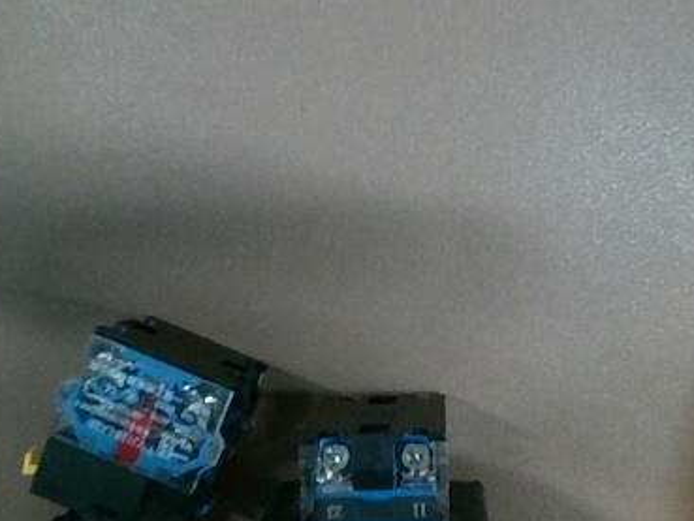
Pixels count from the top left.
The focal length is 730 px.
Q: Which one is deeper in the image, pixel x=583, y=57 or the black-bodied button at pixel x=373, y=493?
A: Farther: pixel x=583, y=57
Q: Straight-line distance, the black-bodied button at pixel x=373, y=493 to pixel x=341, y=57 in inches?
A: Around 3.9 inches.
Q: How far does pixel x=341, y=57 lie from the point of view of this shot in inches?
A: It's about 6.8 inches away.
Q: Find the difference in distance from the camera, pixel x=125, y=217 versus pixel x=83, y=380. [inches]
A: by 1.0 inches
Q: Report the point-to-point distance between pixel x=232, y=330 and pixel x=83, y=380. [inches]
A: It's about 1.4 inches.
